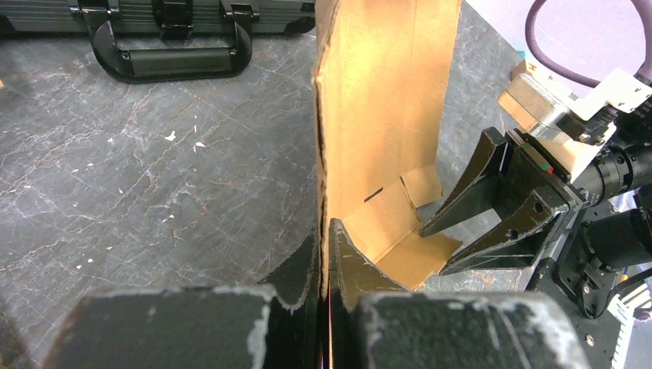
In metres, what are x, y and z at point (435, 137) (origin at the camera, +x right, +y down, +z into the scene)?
(0.106, -0.049, 0.338)

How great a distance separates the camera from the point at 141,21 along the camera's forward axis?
0.295 metres

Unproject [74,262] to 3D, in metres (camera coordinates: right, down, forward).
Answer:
(-0.180, 0.054, 0.230)

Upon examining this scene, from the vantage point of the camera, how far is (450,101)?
0.467m

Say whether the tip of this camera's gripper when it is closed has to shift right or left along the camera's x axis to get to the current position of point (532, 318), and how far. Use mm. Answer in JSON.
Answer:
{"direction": "right", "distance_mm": 21}

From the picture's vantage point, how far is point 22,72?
27.3 centimetres

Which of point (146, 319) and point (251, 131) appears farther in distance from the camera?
point (251, 131)

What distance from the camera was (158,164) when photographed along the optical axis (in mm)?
280

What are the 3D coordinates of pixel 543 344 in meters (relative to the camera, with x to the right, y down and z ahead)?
(0.019, 0.015, 0.030)

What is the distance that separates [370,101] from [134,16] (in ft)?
0.724

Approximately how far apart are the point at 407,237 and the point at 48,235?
295mm

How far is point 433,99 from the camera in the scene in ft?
0.998

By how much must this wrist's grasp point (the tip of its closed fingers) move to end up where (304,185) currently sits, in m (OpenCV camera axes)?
(-0.024, -0.018, 0.174)

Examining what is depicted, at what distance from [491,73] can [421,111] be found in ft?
1.046

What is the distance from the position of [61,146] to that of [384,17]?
0.873ft

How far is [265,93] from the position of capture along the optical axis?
35.5cm

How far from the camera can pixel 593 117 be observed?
0.197m

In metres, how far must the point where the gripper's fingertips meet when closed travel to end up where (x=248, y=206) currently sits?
0.161

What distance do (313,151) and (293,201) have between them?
0.062 meters

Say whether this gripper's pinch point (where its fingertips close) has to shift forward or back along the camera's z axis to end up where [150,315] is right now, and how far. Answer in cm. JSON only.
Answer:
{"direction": "back", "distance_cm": 11.7}

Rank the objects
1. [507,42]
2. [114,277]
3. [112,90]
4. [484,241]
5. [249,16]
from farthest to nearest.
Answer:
[507,42] > [249,16] > [112,90] > [484,241] > [114,277]

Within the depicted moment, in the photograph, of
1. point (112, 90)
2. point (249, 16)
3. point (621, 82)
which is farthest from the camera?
point (249, 16)

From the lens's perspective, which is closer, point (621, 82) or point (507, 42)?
point (621, 82)

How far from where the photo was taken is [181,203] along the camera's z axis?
274 millimetres

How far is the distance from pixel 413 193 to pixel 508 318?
324 mm

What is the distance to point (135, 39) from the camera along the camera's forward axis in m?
0.313

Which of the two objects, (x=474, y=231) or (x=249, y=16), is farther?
(x=474, y=231)
